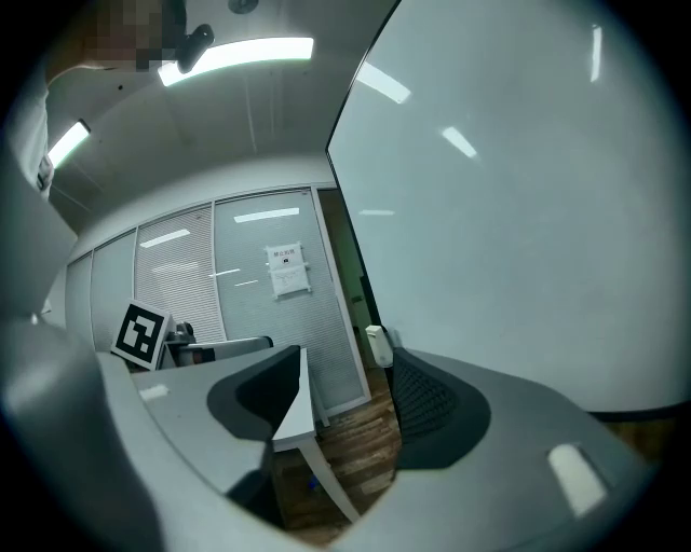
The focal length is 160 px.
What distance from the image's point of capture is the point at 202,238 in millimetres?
1268

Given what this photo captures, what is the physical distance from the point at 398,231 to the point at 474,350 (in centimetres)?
28.6

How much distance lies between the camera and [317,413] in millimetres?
1144

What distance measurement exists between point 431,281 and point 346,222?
5.096 feet

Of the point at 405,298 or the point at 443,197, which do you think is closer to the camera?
the point at 443,197

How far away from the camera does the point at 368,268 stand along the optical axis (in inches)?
19.62

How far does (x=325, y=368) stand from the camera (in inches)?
53.42

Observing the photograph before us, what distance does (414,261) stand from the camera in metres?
0.33

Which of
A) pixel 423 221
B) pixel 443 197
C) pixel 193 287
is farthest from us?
pixel 193 287

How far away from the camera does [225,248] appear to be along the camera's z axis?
4.309 ft

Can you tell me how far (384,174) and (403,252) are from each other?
192mm

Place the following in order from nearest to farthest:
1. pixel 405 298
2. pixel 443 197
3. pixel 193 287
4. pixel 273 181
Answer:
pixel 443 197
pixel 405 298
pixel 193 287
pixel 273 181

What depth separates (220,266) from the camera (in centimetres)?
127.6

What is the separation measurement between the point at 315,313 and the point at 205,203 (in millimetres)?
1612

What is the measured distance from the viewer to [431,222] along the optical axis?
0.900 ft

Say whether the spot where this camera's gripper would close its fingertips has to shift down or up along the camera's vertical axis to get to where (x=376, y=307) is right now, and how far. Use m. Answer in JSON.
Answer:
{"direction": "down", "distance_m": 0.055}

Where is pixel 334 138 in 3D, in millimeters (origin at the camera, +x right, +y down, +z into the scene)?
(-42, -508, 512)

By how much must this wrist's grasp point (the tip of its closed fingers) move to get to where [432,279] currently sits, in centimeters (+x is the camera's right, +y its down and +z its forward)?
(17.8, -4.0, 19.2)

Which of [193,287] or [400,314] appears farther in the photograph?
[193,287]

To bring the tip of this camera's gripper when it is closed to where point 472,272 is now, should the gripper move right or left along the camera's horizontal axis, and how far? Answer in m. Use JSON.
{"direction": "right", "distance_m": 0.209}

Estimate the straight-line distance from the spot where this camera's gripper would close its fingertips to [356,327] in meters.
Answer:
1.61

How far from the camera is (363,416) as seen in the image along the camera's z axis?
3.841 feet

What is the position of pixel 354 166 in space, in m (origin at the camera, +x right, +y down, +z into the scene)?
(0.028, -0.326, 0.446)

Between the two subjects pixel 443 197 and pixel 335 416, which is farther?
pixel 335 416

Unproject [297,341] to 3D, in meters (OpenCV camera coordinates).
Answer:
(-0.421, 0.599, 1.345)

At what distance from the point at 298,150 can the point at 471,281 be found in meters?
2.28

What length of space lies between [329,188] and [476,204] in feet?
5.89
